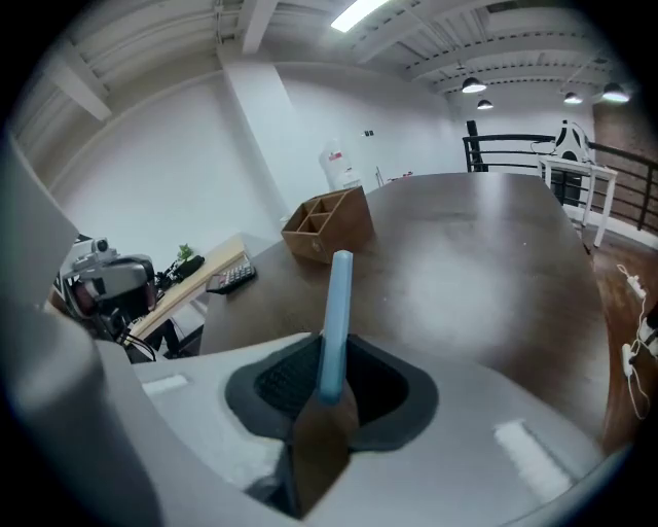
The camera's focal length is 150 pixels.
How far from the camera would you say the spot at (283, 174) is? Give it in feet. Return JSON. Answer: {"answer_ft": 4.7}
I'm trying to figure out if the spot at (267, 238) or the utility knife seen at (335, 308) is closer to the camera. Which? Return JSON. Answer: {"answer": "utility knife seen at (335, 308)"}
If you measured from the camera, would the spot at (321, 369) or the spot at (430, 146) be closer? Return JSON. Answer: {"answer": "spot at (321, 369)"}
